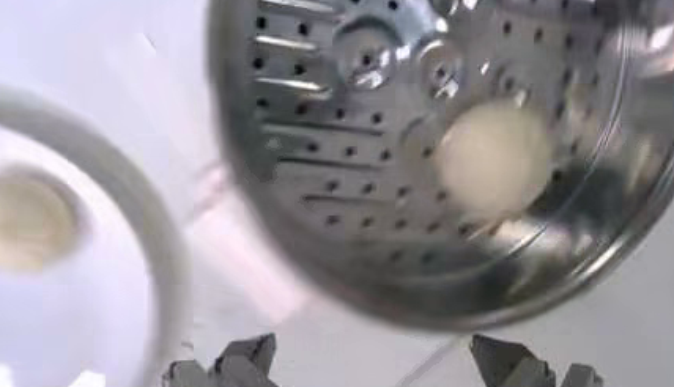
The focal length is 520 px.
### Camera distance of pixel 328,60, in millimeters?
The depth is 326 mm.

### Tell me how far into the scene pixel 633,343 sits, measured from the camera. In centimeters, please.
41.7 cm from the camera.

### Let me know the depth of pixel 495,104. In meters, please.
Close to 0.350 m.

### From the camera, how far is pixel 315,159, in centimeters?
I'd say 33.5 cm.

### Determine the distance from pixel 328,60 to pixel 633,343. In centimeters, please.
It comes to 34.2 cm.

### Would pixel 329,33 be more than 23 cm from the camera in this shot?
yes

